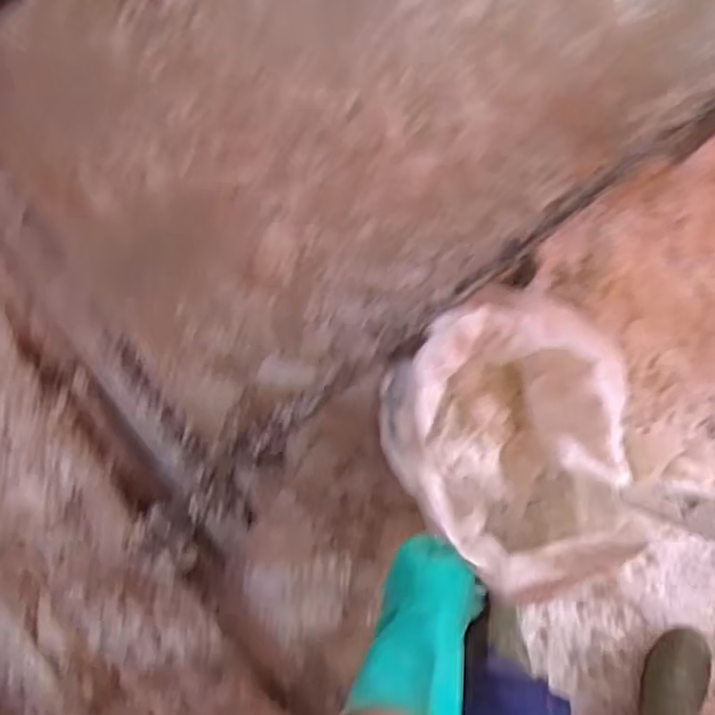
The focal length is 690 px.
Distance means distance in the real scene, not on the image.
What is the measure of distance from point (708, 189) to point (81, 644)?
1.221 metres

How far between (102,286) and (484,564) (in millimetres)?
786

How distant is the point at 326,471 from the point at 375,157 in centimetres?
52.6

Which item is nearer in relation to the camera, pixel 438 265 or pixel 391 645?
pixel 391 645

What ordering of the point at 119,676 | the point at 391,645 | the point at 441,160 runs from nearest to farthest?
1. the point at 391,645
2. the point at 119,676
3. the point at 441,160

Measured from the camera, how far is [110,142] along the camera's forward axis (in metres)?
1.179

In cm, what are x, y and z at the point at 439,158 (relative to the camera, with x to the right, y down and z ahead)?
(13.3, -32.4, 113.2)

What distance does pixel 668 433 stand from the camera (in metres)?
1.142

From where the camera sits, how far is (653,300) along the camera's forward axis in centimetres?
114.4

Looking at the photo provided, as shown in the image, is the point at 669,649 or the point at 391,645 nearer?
the point at 391,645

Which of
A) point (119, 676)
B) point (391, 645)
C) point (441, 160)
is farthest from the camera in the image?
point (441, 160)

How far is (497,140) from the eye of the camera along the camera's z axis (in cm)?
112.4

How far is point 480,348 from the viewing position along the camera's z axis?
86.7 cm

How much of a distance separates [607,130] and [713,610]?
0.794 meters

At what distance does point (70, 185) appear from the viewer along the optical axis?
1.159 m

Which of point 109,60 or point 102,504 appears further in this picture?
point 109,60

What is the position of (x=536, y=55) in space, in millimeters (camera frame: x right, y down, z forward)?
(291, -491, 1129)

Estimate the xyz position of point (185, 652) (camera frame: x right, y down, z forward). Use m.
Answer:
(-0.254, 0.435, 1.023)

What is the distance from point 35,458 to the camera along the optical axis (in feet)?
3.461

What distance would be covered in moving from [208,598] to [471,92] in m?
0.892

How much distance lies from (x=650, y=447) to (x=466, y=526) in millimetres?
563

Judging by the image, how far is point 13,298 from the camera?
1089 millimetres

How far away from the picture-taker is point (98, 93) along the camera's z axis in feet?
3.858
